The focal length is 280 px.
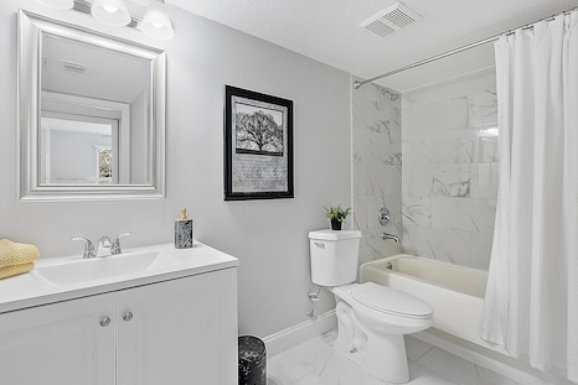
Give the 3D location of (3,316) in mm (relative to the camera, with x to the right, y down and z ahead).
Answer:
(-789, 341, 679)

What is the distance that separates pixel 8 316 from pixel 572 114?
246 centimetres

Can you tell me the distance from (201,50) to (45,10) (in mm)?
740

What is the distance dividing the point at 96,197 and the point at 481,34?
254 cm

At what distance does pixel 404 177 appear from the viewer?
3047 millimetres

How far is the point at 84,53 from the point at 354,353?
2.39 m

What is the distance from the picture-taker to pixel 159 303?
0.97 metres

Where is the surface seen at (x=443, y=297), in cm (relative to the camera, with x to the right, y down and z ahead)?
(104, 73, 207)

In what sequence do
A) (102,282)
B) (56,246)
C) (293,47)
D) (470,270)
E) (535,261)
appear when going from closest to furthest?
(102,282) < (56,246) < (535,261) < (293,47) < (470,270)

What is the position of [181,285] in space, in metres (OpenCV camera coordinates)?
(-0.42, 0.35, 1.02)

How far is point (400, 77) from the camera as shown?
263cm

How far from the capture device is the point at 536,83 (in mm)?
1696

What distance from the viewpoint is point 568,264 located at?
1.59 m

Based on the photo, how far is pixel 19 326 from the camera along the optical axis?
0.70m

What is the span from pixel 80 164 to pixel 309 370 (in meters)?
1.80

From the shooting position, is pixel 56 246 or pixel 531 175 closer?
pixel 56 246

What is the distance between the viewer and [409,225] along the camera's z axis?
300 centimetres

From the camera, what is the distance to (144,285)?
93 centimetres

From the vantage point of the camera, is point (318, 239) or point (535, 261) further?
point (318, 239)

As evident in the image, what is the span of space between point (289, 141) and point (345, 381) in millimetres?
1575

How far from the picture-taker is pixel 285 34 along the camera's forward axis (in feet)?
6.10

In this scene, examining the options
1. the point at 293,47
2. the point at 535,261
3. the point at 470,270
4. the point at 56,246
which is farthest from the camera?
the point at 470,270
